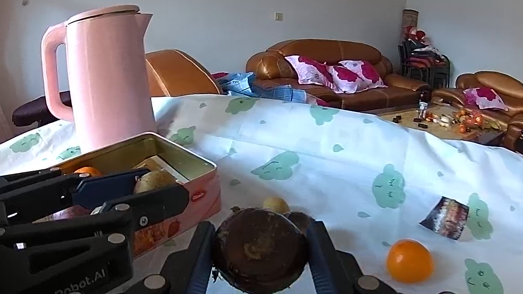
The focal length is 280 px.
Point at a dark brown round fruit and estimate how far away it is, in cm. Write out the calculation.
Position in the image: (259, 251)
Endpoints: (215, 236), (303, 268)
Span in pixels = √((303 − 215)² + (268 − 236)²) = 94 px
Real span ≈ 3.7 cm
Depth = focal length × real span ÷ span in pixels = 280 × 3.7 ÷ 94 = 11.0 cm
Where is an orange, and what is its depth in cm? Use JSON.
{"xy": [408, 261], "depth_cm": 18.0}
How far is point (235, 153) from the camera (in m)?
0.398
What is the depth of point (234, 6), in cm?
245.5
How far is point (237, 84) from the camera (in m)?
1.434
